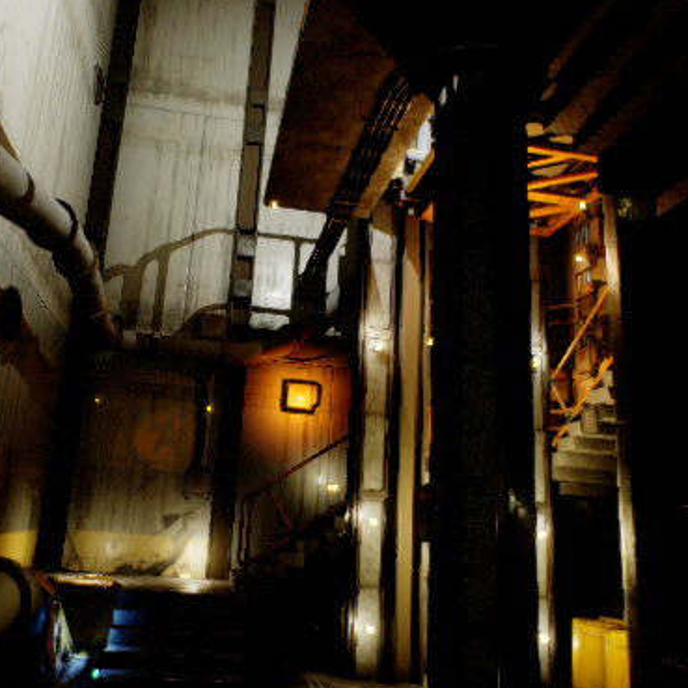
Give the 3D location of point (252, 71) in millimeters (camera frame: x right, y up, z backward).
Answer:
(-2383, 6721, -15141)

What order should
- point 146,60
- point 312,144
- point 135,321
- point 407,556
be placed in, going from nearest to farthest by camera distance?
point 312,144, point 407,556, point 135,321, point 146,60

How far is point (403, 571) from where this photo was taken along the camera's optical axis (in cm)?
1027

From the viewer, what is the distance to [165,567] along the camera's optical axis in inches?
460

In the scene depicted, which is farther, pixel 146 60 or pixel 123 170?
pixel 146 60

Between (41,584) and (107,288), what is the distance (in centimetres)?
737

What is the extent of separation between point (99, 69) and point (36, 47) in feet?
14.7

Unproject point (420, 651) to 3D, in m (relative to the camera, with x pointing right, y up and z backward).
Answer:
(1.21, -5.13, -9.81)

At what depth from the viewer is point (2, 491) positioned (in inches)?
347

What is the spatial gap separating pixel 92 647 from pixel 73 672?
1.42 meters

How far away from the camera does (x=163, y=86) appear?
14678 mm

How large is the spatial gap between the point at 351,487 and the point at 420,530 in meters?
3.87

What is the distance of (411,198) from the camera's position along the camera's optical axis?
11.2 metres

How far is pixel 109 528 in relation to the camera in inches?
457

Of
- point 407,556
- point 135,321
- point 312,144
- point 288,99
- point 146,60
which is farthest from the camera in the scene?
point 146,60

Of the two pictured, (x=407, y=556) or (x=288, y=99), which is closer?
(x=288, y=99)

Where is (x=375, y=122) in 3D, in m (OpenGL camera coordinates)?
(0.38, 3.13, -8.85)

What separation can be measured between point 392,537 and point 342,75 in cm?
734

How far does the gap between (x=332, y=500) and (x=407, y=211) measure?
623 centimetres

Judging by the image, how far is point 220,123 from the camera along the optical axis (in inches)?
582

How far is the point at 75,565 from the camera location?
11.3 m

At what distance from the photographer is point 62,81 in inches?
411

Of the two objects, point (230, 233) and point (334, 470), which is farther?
point (230, 233)
